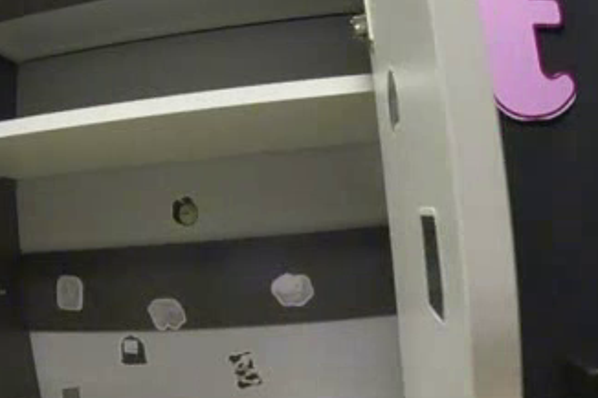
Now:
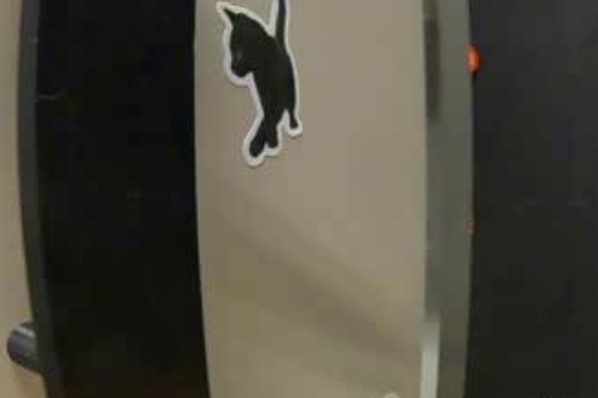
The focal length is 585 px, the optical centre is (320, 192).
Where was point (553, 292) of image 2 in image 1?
out of view
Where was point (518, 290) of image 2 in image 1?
out of view
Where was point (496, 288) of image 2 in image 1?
out of view
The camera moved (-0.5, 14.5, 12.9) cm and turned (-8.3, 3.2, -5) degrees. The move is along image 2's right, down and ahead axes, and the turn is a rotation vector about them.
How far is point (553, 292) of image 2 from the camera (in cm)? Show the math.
Same point in image 1: out of view, so can't triangulate
Depth by eye ~ 70.0 cm
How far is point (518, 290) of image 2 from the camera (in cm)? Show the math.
Same point in image 1: out of view, so can't triangulate
Depth by eye ~ 70.4 cm
